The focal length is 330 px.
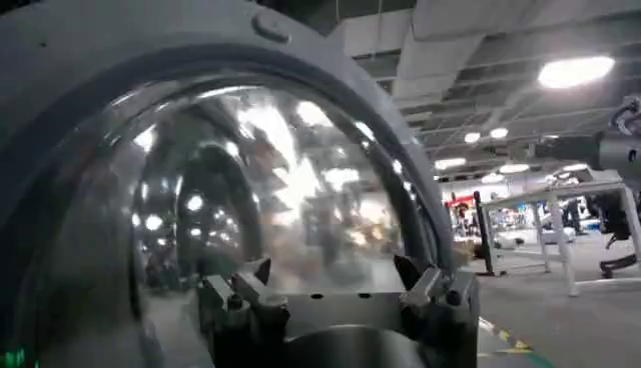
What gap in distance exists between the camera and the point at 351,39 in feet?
19.368

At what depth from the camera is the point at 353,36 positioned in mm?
5806

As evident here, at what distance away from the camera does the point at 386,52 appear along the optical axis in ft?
21.098

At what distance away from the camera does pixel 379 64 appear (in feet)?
22.312
